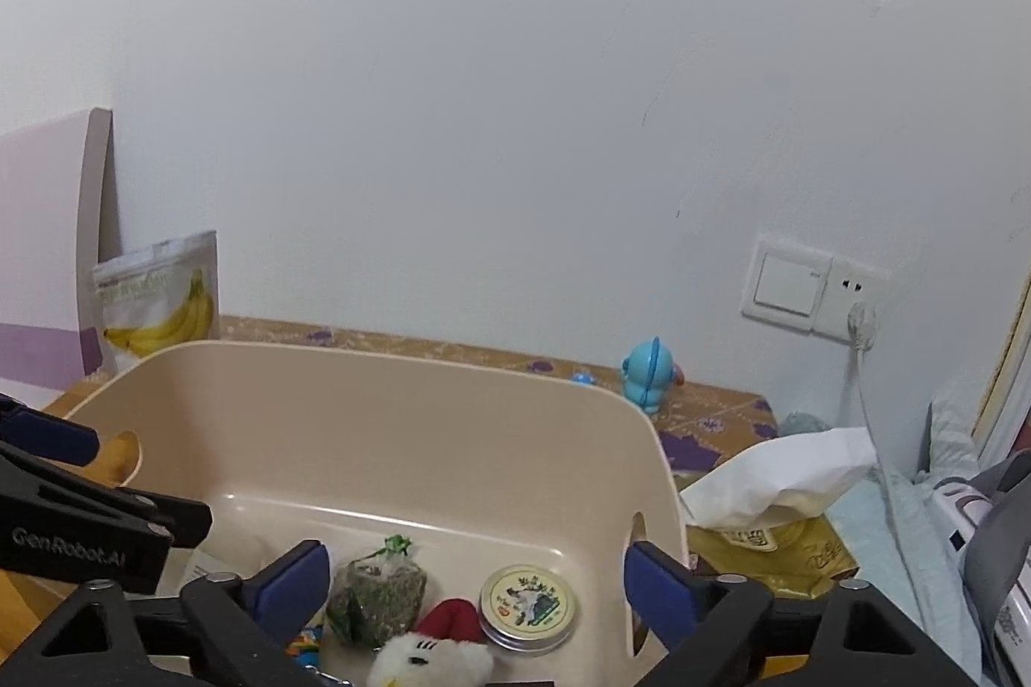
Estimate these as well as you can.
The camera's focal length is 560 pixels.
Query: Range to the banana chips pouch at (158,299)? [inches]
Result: 16.1 in
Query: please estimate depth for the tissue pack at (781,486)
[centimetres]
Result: 25.1 cm
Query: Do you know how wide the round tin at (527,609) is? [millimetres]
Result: 53 mm
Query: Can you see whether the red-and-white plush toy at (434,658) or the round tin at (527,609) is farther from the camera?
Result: the round tin
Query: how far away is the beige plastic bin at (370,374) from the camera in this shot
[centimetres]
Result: 31.6 cm
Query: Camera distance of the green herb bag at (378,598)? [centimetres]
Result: 27.3 cm
